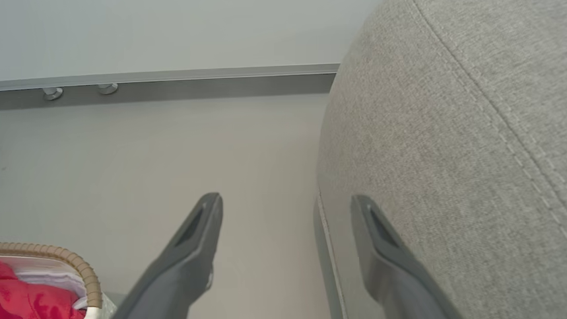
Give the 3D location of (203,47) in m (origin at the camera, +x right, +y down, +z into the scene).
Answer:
(-0.134, -0.187, 0.551)

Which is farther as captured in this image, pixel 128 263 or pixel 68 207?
pixel 68 207

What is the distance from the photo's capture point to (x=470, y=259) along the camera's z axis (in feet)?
0.437

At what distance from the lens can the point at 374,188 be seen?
0.202m

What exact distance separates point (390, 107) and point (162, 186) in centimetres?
41.2

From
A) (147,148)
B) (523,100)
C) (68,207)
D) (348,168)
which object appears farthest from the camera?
(147,148)

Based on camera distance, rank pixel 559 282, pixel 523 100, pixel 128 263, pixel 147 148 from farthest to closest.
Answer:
1. pixel 147 148
2. pixel 128 263
3. pixel 523 100
4. pixel 559 282

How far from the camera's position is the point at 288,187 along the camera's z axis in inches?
20.10

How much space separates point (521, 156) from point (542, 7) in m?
0.094

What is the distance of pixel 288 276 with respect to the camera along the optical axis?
16.56 inches

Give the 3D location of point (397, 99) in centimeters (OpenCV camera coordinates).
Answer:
(6.8, -3.5, 19.6)

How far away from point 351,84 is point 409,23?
5.8 centimetres

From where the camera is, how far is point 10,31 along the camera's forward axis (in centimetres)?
49.2

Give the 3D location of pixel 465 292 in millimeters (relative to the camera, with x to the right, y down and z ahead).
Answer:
(75, 55, 131)

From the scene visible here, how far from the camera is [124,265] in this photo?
16.79 inches

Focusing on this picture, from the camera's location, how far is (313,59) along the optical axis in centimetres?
58.8

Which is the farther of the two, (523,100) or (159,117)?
(159,117)

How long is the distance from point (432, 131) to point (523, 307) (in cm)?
8.7

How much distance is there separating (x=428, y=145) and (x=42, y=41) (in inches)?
23.85

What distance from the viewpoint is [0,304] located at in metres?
0.257

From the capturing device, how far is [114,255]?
436 millimetres

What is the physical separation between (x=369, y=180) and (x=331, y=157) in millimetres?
89
